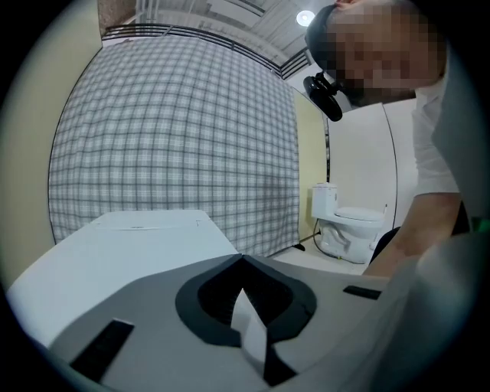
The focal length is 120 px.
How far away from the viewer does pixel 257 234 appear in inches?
30.23

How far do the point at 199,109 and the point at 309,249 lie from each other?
1.371 metres

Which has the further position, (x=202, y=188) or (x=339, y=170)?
(x=339, y=170)

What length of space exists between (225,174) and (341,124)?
182.9 cm

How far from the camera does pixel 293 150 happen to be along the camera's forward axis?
90.0 centimetres

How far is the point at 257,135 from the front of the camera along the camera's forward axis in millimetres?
705

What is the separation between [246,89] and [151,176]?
0.785 meters

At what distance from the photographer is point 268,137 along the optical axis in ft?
2.479

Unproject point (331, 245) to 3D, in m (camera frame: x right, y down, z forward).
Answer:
(0.774, 0.470, 0.862)

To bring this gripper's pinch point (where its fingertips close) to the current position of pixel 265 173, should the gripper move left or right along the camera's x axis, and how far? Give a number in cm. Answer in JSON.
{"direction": "right", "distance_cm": 12.1}

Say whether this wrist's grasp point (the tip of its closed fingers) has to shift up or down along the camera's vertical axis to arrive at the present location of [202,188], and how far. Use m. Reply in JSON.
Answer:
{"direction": "up", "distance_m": 0.080}

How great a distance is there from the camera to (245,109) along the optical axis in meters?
0.639

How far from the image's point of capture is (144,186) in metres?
0.421

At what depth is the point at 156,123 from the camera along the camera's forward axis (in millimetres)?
410

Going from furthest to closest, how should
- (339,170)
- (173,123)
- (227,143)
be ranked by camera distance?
(339,170) > (227,143) > (173,123)

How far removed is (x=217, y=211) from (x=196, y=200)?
125mm

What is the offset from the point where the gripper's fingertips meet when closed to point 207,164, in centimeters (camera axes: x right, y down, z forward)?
(-20.8, -20.6, 45.4)

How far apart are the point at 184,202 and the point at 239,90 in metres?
0.767

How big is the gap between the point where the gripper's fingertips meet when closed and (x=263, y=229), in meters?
0.716

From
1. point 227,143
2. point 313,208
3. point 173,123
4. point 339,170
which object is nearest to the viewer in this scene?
point 173,123

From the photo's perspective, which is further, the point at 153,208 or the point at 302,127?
the point at 302,127

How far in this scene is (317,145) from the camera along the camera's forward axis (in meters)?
1.160

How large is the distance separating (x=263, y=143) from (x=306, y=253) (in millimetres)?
998

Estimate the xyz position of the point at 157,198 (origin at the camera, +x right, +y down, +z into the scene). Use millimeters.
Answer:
(-409, 22, 455)

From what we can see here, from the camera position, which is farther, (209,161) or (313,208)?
(313,208)

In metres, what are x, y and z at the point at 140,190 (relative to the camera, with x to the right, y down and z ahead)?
(-0.474, -0.017, 0.416)

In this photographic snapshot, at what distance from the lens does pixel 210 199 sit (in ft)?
1.949
